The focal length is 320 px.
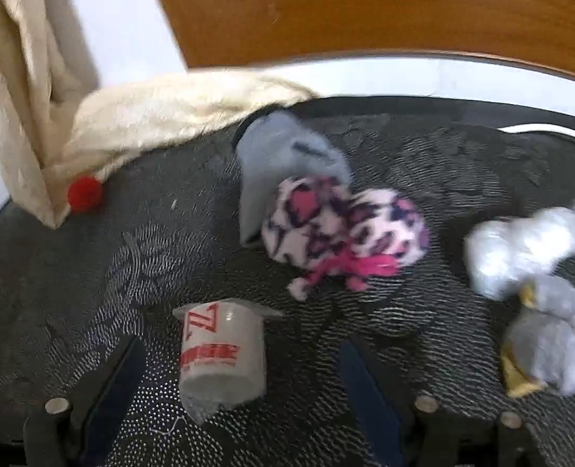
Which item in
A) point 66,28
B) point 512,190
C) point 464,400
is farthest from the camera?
point 66,28

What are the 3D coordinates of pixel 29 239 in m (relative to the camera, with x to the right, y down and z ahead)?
(-0.310, 0.002, 0.301)

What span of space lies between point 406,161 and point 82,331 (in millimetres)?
274

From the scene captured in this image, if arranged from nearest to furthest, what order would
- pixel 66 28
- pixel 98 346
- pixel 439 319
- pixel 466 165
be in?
pixel 439 319, pixel 98 346, pixel 466 165, pixel 66 28

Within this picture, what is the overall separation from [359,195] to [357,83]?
0.820 feet

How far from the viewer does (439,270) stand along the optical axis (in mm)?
169

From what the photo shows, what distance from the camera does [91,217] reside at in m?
0.290

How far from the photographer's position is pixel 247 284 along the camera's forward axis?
0.625ft

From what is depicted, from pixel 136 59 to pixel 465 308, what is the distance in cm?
49.2

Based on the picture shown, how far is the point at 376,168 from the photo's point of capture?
0.796ft

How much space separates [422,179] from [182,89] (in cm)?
28.8

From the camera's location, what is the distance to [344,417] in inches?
4.93

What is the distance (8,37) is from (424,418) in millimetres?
461

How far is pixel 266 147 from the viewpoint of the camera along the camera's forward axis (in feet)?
0.672

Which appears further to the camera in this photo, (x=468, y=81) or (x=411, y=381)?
(x=468, y=81)

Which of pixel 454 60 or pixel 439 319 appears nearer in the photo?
pixel 439 319

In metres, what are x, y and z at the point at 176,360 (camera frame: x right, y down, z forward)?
(-0.060, 0.070, 0.161)

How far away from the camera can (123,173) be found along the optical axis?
334mm

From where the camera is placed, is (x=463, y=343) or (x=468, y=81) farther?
(x=468, y=81)

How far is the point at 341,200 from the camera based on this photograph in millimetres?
163

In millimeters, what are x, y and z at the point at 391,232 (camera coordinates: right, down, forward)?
(51, -1, 153)

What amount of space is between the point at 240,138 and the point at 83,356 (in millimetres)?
197

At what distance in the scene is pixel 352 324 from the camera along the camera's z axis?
158 millimetres
